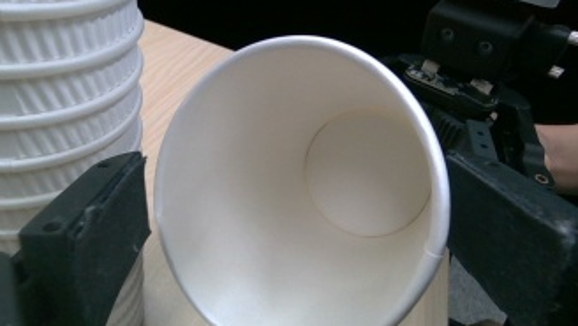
Please report the distance between the lens and the spot at pixel <48, 270>. In mm, please.

61 millimetres

Tell me the distance from the camera to the spot at pixel <6, 108>. In mm, please.

93 millimetres

camera-to-spot at pixel <289, 108> minus camera-to-spot at pixel <55, 39> in mm?

29 millimetres

In this picture, how far from the camera is the spot at pixel <518, 131> in mm?

185 millimetres

Is the camera more than 140 millimetres away from the spot at pixel <51, 99>?

no

Measure the spot at pixel <48, 270> to the spot at pixel <55, 39>, straight line. In mm, please.

60 millimetres

Please report the distance between the lens and the spot at pixel <540, 321>. In mm, please.

66 millimetres

Could you work out the distance between the spot at pixel <6, 108> and the spot at pixel <289, 108> in mm?

79 millimetres

